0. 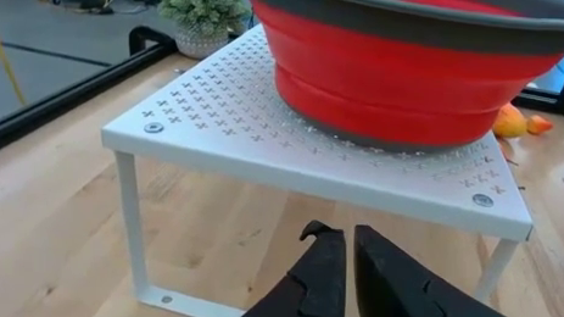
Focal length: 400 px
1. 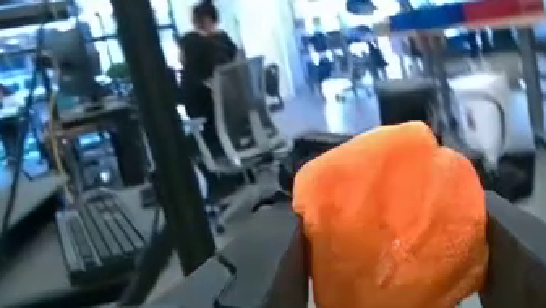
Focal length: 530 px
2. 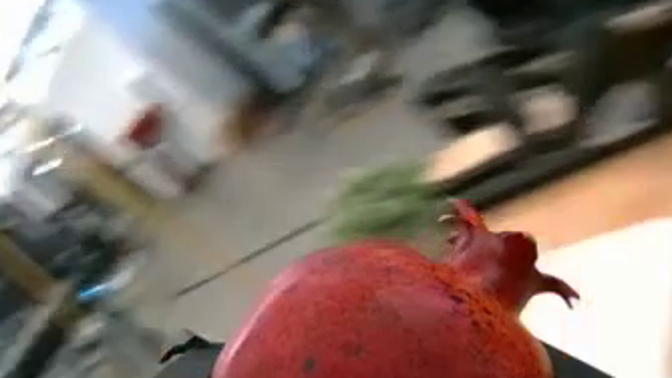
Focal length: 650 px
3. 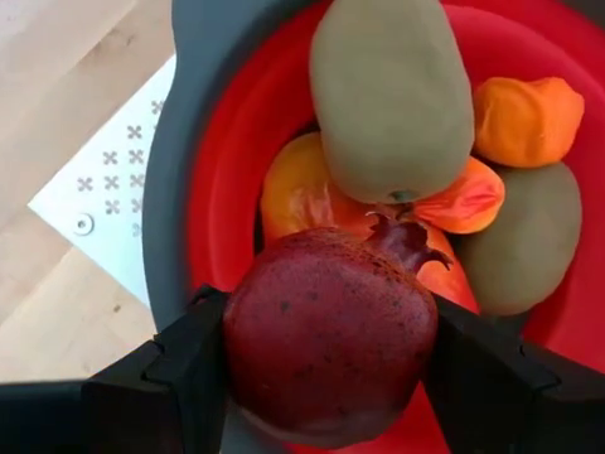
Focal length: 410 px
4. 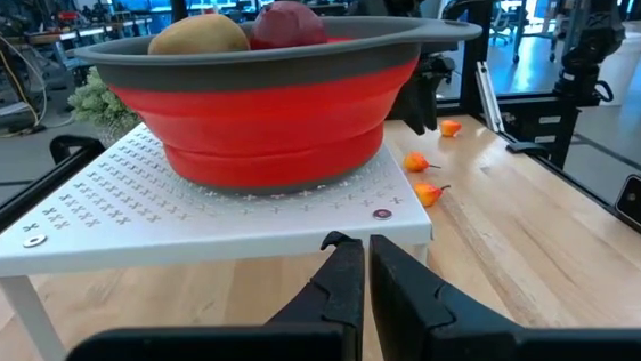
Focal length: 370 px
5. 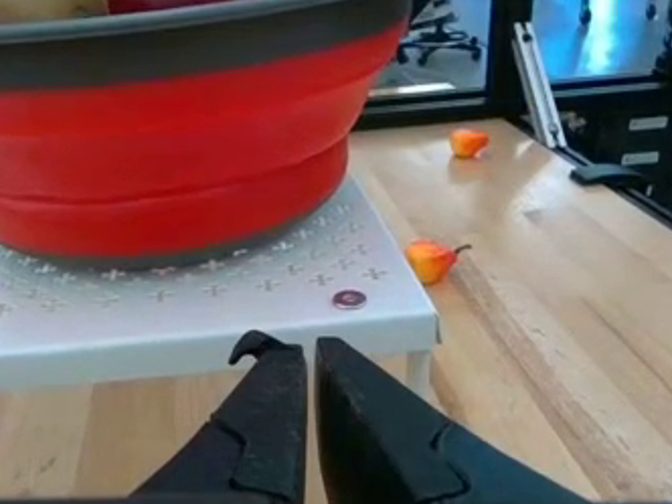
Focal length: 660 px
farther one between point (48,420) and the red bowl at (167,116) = point (48,420)
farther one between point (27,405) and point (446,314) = point (446,314)
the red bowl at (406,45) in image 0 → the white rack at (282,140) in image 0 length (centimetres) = 8.6
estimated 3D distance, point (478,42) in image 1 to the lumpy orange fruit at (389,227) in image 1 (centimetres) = 423.3
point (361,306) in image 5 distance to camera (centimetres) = 19.3
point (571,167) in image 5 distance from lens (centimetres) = 66.2
